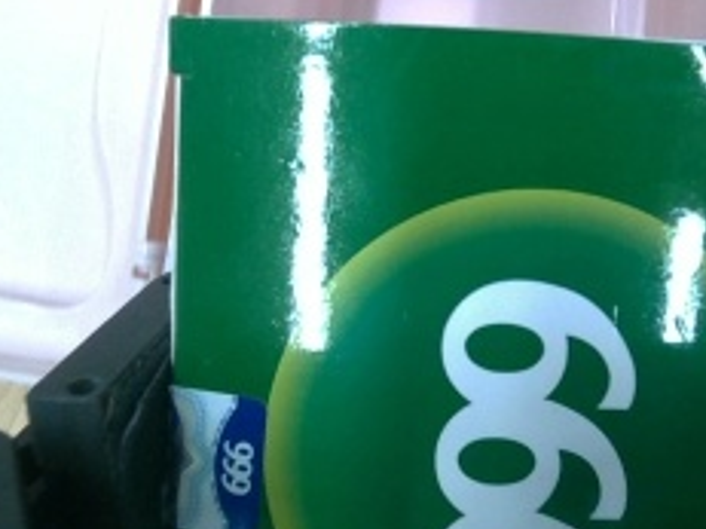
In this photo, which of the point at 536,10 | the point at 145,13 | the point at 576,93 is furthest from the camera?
the point at 536,10

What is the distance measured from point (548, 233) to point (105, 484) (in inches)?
2.04

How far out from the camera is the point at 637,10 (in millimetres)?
295

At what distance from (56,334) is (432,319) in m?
0.190

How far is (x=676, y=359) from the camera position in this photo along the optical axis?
6.8 centimetres

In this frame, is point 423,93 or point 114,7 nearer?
point 423,93

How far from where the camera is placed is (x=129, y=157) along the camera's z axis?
0.762 ft

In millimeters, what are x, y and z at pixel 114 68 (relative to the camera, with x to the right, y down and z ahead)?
(-81, -67, 237)

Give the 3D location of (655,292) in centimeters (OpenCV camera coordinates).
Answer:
(3.2, 0.3, 6.8)

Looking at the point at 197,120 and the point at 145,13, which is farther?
the point at 145,13

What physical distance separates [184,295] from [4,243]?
193mm

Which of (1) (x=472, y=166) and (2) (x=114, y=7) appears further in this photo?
(2) (x=114, y=7)

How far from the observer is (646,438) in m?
0.069

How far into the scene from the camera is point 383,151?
7.1 centimetres

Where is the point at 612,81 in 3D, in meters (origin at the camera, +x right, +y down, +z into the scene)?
(0.027, -0.019, 0.066)

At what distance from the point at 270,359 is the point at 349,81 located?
31 mm

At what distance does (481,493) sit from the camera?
0.072 meters

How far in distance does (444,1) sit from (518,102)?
268 mm

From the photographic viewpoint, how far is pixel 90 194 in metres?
0.236

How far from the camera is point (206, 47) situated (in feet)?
0.238

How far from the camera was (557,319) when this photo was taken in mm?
69

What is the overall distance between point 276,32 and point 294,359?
35 mm

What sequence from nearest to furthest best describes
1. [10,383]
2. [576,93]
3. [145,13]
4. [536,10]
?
[576,93] < [145,13] < [536,10] < [10,383]
